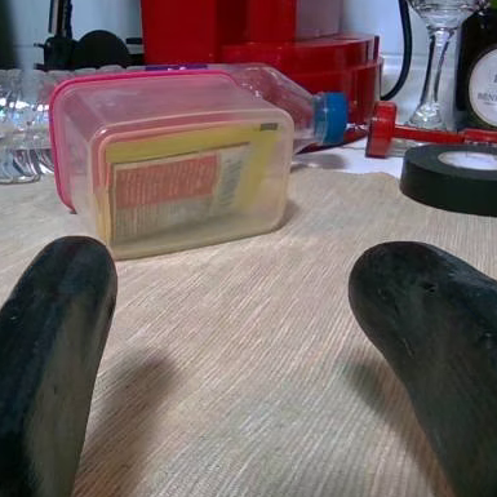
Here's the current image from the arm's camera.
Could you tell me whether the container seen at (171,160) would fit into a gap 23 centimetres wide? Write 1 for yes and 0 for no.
1
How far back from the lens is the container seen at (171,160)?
20.1 centimetres.
